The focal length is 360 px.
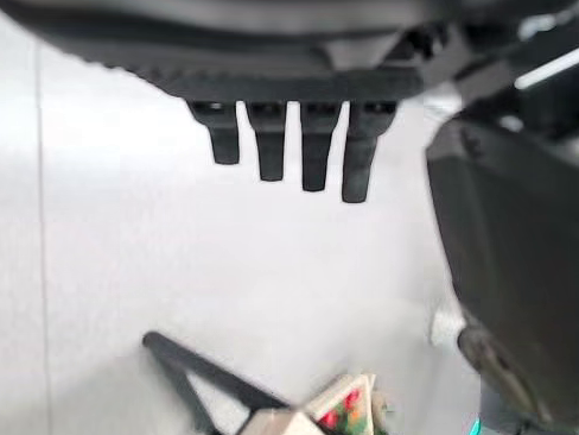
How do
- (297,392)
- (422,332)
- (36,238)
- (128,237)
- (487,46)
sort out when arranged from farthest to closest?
(422,332) → (297,392) → (128,237) → (36,238) → (487,46)

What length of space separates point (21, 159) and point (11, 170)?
0.070 feet

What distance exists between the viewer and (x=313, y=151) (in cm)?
12.8

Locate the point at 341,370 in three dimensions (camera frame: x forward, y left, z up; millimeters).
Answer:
(1306, -190, -546)

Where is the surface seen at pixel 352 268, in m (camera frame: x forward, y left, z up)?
(1.339, -0.240, -0.183)

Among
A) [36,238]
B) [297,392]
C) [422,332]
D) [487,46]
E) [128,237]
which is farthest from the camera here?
[422,332]

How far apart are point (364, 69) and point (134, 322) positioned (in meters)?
0.721

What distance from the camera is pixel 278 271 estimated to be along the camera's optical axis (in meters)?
1.007

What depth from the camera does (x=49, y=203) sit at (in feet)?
1.851

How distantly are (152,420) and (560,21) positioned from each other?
33.60 inches

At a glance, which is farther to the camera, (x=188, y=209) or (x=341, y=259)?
(x=341, y=259)

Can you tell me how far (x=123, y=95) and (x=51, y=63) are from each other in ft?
0.376

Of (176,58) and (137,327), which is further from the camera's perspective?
(137,327)

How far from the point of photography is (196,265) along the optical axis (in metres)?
0.787

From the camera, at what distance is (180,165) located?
74.1 cm

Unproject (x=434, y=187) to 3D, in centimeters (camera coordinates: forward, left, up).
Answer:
(9.1, -3.7, 0.8)

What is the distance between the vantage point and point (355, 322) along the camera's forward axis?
53.93 inches

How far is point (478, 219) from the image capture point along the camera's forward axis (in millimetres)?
79

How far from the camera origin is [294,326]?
3.541 ft

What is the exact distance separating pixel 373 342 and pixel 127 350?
107.4cm

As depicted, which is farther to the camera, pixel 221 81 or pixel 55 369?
pixel 55 369

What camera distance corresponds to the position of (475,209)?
79 millimetres

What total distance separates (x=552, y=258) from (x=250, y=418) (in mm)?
461
